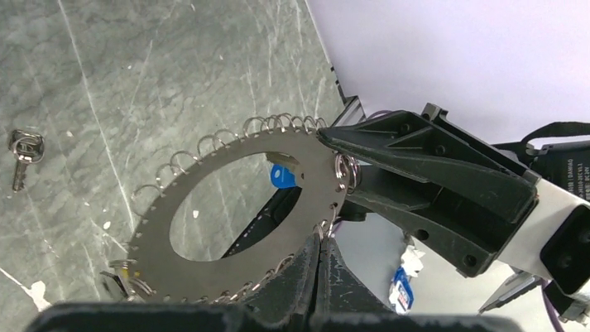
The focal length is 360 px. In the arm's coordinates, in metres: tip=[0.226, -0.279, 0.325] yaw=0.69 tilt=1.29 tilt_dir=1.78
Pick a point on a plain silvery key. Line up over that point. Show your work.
Plain silvery key: pixel (25, 142)
Where the gripper would land: (36, 241)
Error right in the picture ≈ -0.017 m
Error up in the picture ≈ 0.085 m
Picture right, in the arm's axes = (cos(yaw), sin(yaw)) = (cos(0.69), sin(0.69)) = (0.771, 0.637)
Picture up, in the arm's axes = (-sin(yaw), cos(yaw)) = (-0.637, 0.771)
Move = error right × picture right + error up × picture up = -0.017 × (0.771, 0.637) + 0.085 × (-0.637, 0.771) = (-0.067, 0.055) m
Goal = tip + move = (0.226, -0.279) + (-0.067, 0.055) = (0.159, -0.224) m
Distance to move = √((-0.067)² + 0.055²) = 0.087 m
Already lined up (within 0.02 m)? 0.087 ≥ 0.02, so no
